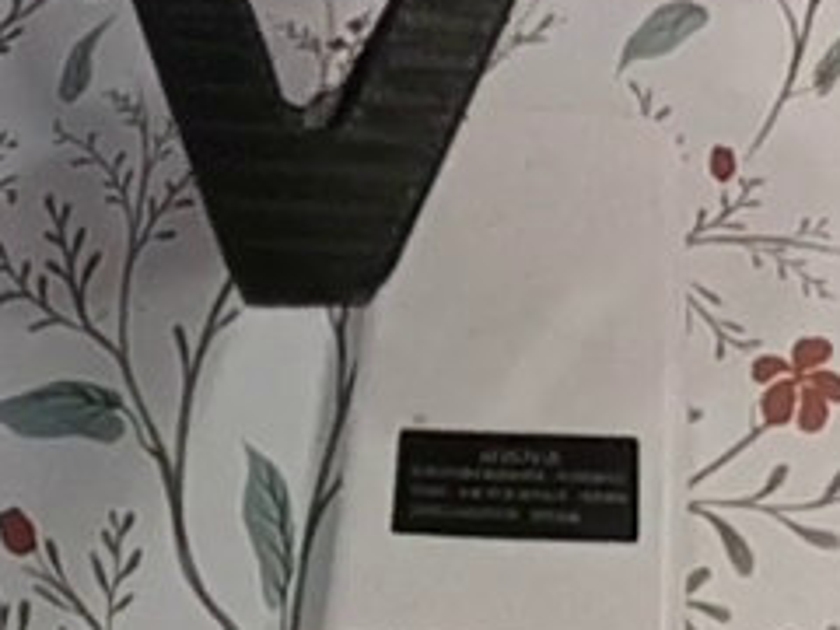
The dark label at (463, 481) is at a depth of 0.18 m.
